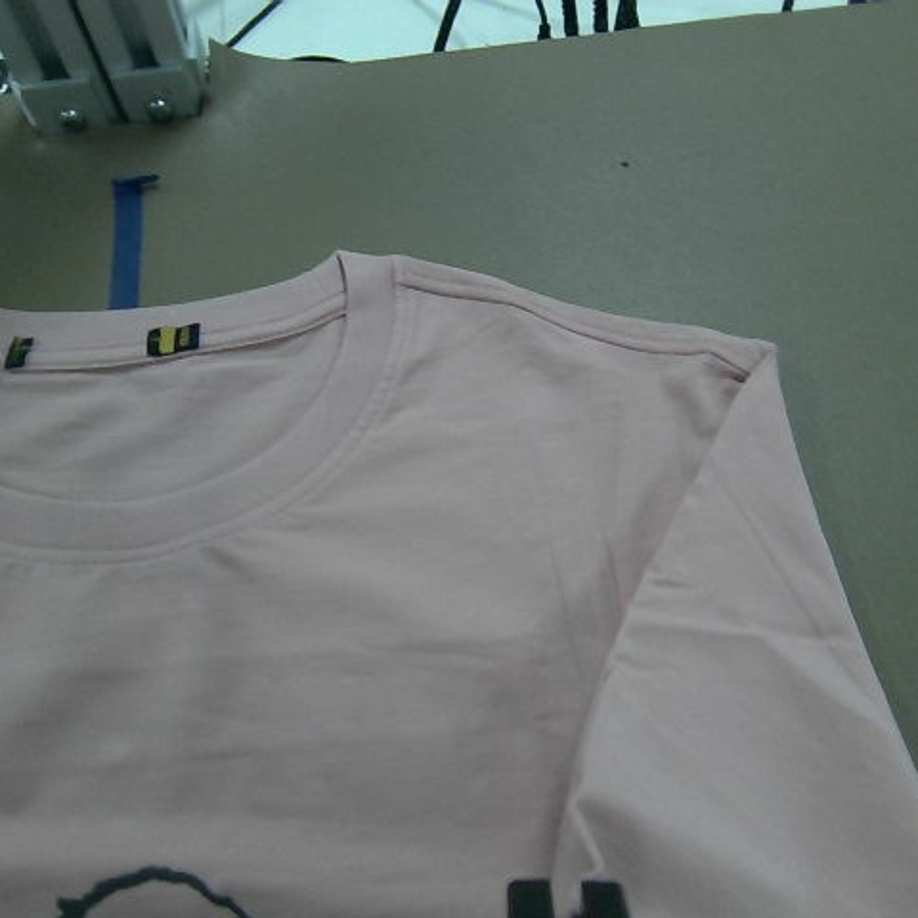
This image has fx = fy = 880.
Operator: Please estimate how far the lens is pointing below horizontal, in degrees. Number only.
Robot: 61
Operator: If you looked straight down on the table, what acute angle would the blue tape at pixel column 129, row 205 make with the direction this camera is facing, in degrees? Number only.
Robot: 1
